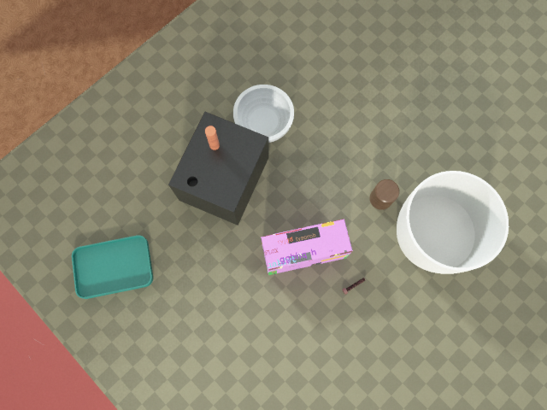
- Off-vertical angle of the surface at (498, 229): 1°
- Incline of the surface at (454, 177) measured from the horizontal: 88°
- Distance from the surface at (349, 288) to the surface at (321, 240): 8.4 centimeters
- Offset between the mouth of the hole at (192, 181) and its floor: 1.5 centimeters
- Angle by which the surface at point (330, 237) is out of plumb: 90°
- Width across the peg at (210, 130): 1.2 centimeters
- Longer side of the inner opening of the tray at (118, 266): 9.3 centimeters
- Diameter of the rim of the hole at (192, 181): 1.3 centimeters
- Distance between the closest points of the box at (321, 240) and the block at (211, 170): 4.1 centimeters
